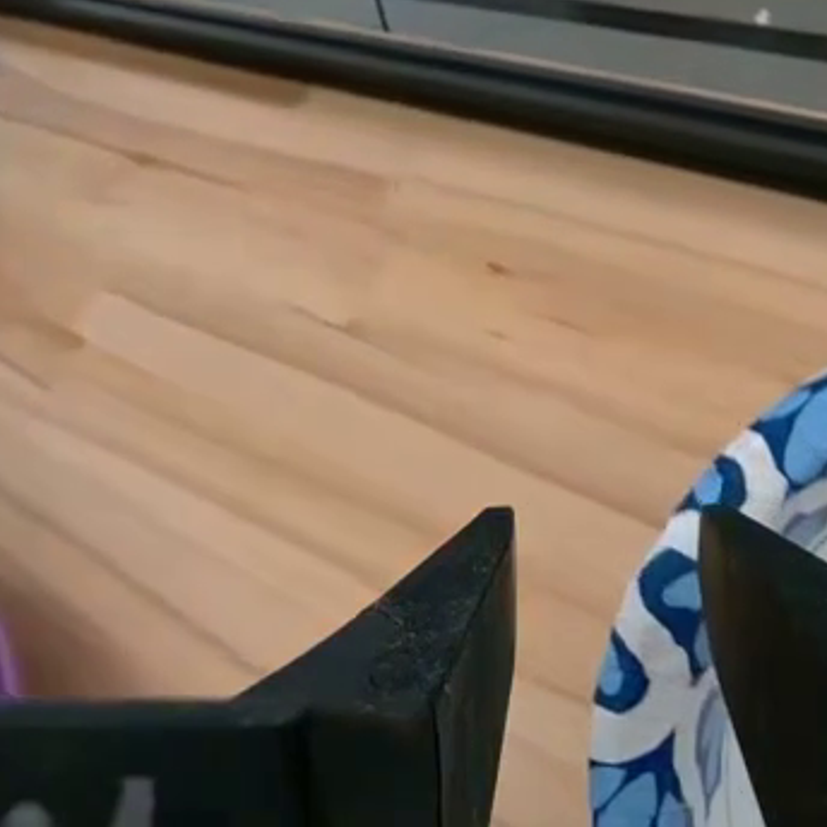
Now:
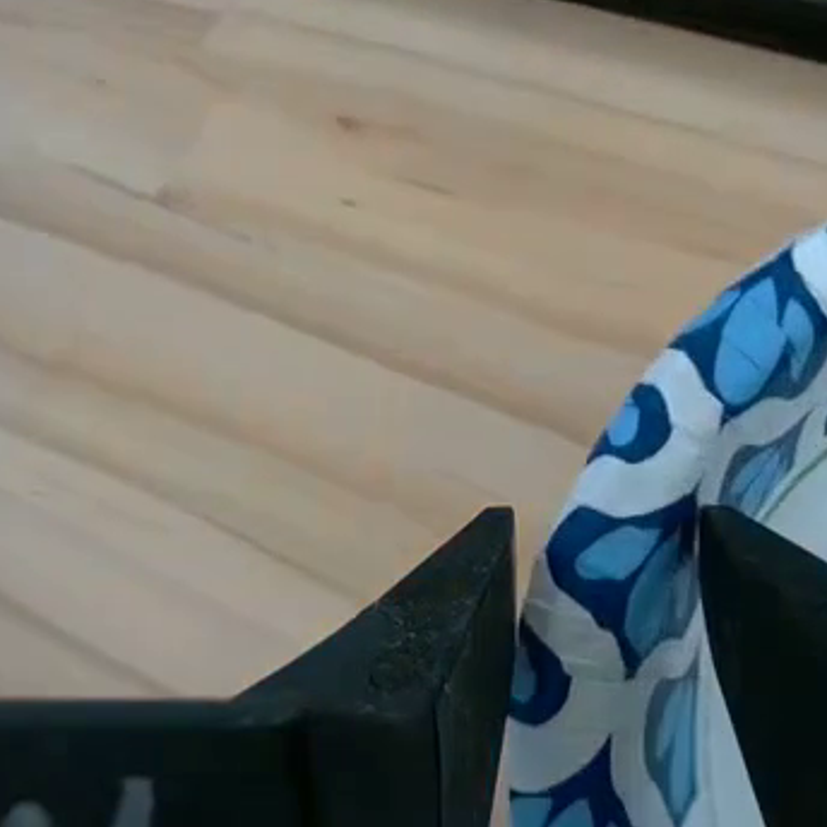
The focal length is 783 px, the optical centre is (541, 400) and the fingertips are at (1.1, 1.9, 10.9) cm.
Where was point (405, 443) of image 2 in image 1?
[537, 534]
